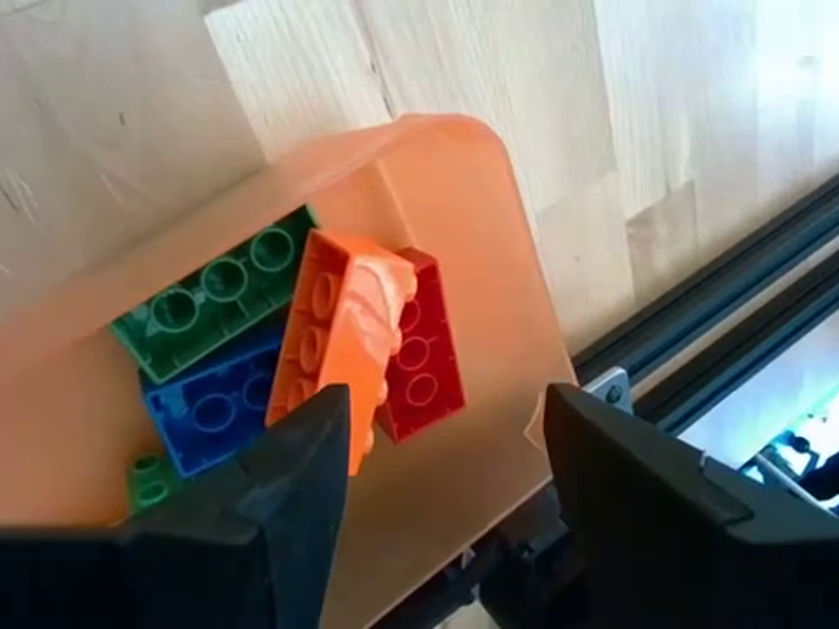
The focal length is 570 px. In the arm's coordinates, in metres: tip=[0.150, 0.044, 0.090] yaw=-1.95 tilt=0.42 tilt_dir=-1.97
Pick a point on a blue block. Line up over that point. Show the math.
Blue block: pixel (207, 407)
Spot straight below the gripper: (369, 324)
Offset right in the image ≈ -0.041 m
Offset up in the image ≈ -0.032 m
Image right, in the arm's axes = (cos(yaw), sin(yaw)) = (cos(-1.95), sin(-1.95)) = (-0.370, -0.929)
Image up, in the arm's axes = (-sin(yaw), cos(yaw)) = (0.929, -0.370)
Move = offset right · image right + offset up · image up = -0.041 · (-0.370, -0.929) + (-0.032) · (0.929, -0.370) = (-0.015, 0.050) m
Target = tip + move = (0.150, 0.044) + (-0.015, 0.050) = (0.135, 0.094) m
Distance to move = √((-0.015)² + 0.050²) = 0.052 m
Lined up already (within 0.02 m)? 0.052 ≥ 0.02, so no
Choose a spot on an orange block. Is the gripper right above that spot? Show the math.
Orange block: pixel (355, 287)
Spot straight below the gripper: (369, 324)
Offset right in the image ≈ -0.003 m
Offset up in the image ≈ 0.011 m
Image right, in the arm's axes = (cos(yaw), sin(yaw)) = (cos(-1.95), sin(-1.95)) = (-0.370, -0.929)
Image up, in the arm's axes = (-sin(yaw), cos(yaw)) = (0.929, -0.370)
Move = offset right · image right + offset up · image up = -0.003 · (-0.370, -0.929) + 0.011 · (0.929, -0.370) = (0.011, -0.001) m
Target = tip + move = (0.150, 0.044) + (0.011, -0.001) = (0.161, 0.043) m
Distance to move = √(0.011² + (-0.001)²) = 0.011 m
Lined up (within 0.02 m)? 0.011 < 0.02, so yes
